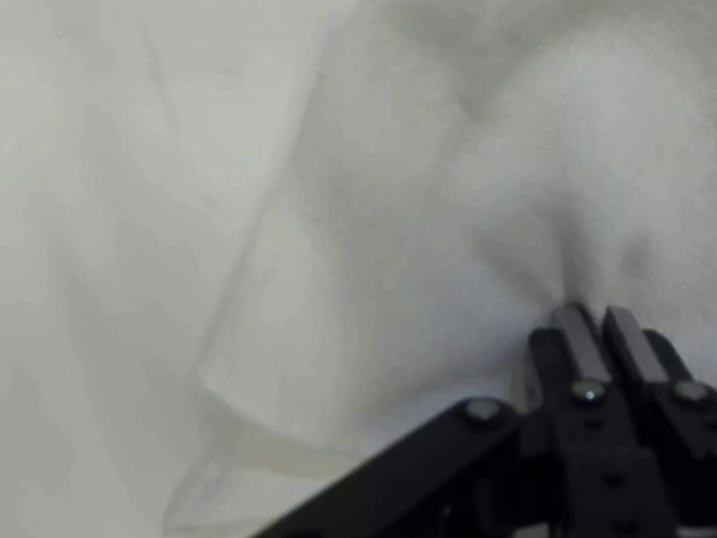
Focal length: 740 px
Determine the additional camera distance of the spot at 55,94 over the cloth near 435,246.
41 mm
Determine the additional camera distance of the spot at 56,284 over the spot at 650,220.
64 mm
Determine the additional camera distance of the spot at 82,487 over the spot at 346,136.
61 mm
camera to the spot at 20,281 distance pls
220 mm
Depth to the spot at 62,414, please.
227 mm
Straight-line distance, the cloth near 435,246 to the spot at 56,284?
114 mm
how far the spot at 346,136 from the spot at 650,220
70 mm
